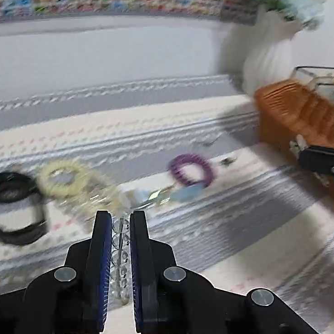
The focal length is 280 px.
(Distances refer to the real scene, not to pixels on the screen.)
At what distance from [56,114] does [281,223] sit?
31.3 cm

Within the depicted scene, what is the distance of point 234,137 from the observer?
408 mm

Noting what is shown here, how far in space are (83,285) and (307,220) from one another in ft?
1.02

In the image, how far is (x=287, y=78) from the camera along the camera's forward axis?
47.0 centimetres

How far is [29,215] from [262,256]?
23.4 centimetres

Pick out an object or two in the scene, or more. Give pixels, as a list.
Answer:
- clear bead bracelet (120, 260)

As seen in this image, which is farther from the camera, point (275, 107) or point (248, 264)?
point (275, 107)

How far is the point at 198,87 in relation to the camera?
18.98 inches

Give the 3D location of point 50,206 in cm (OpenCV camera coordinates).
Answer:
(-11.3, 4.0, 25.7)

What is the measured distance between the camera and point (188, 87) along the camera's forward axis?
0.47m

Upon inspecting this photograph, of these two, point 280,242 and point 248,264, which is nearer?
point 248,264

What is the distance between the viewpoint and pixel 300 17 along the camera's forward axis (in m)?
0.37

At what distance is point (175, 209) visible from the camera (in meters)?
0.29

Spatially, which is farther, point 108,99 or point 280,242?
point 108,99

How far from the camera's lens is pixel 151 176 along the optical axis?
31.8cm

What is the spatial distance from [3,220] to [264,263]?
0.846 feet

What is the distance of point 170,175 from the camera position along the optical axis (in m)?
0.33

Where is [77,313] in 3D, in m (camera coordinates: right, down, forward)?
(-0.024, 0.043, 0.070)
